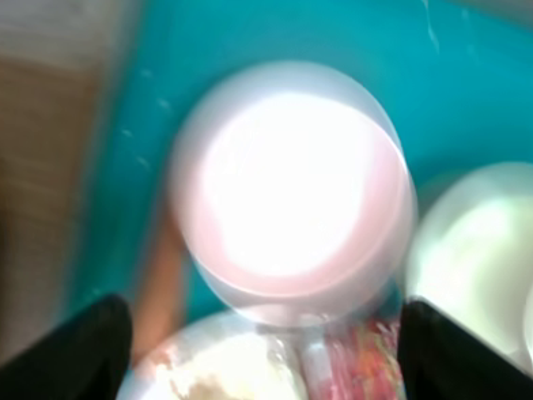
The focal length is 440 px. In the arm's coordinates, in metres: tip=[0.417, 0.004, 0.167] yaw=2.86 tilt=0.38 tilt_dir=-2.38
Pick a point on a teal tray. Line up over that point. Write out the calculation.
Teal tray: at (472, 57)
Where the gripper would land: (209, 182)
Offset right in the picture: about 0.169 m
Offset up in the picture: about 0.076 m
Picture right, in the arm's axes = (cos(yaw), sin(yaw)) = (cos(2.86), sin(2.86)) = (-0.961, 0.278)
Picture up, in the arm's axes = (-sin(yaw), cos(yaw)) = (-0.278, -0.961)
Move = offset right * picture right + offset up * picture up = 0.169 * (-0.961, 0.278) + 0.076 * (-0.278, -0.961) = (-0.184, -0.026) m
New position = tip + move = (0.417, 0.004) + (-0.184, -0.026) = (0.233, -0.022) m
Distance to move = sqrt((-0.184)^2 + (-0.026)^2) = 0.186 m
Lined up already (within 0.02 m)? 0.186 >= 0.02, so no
